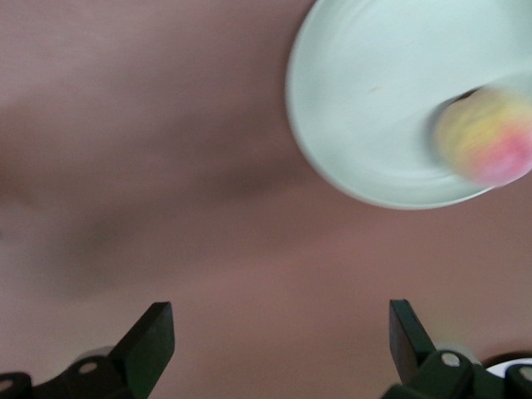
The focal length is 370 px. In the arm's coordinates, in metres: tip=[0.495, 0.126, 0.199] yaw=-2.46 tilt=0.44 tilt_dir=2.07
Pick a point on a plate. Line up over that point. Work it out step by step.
Plate: at (422, 24)
Spot straight below the gripper: (308, 131)
Error right in the image ~ 0.088 m
Error up in the image ~ 0.086 m
Image right, in the arm's axes = (cos(yaw), sin(yaw)) = (cos(-2.46), sin(-2.46)) = (-0.777, -0.630)
Image up, in the arm's axes = (-sin(yaw), cos(yaw)) = (0.630, -0.777)
Move = error right * image right + error up * image up = 0.088 * (-0.777, -0.630) + 0.086 * (0.630, -0.777) = (-0.014, -0.122) m
Target = tip + move = (0.495, 0.126) + (-0.014, -0.122) = (0.481, 0.004) m
Distance to move = sqrt((-0.014)**2 + (-0.122)**2) = 0.123 m
Lined up to begin with (within 0.02 m)? 0.123 >= 0.02, so no
